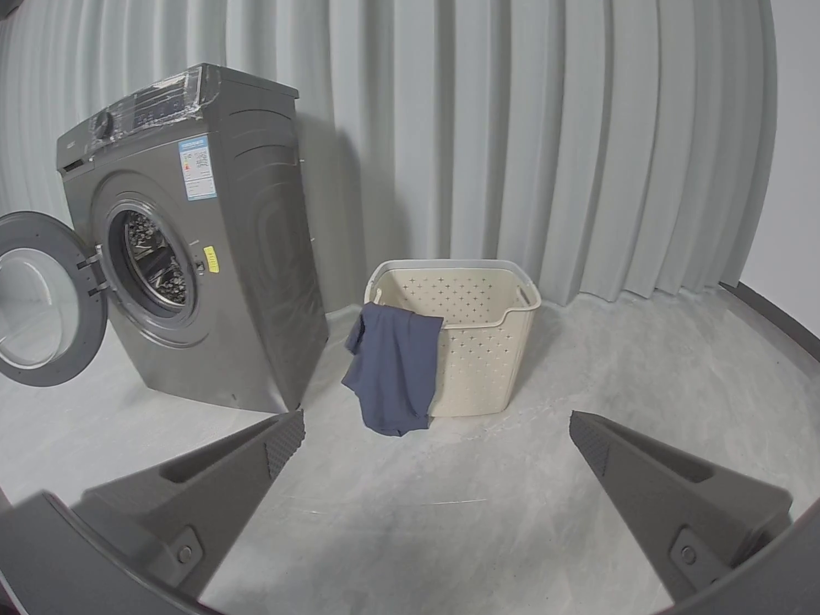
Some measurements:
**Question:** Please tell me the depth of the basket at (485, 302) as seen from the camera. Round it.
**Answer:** roughly 83cm

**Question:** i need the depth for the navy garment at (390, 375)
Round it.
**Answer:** roughly 59cm

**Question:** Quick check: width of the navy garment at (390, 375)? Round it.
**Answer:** roughly 19cm

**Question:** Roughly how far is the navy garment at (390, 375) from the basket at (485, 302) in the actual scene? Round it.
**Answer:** roughly 37cm

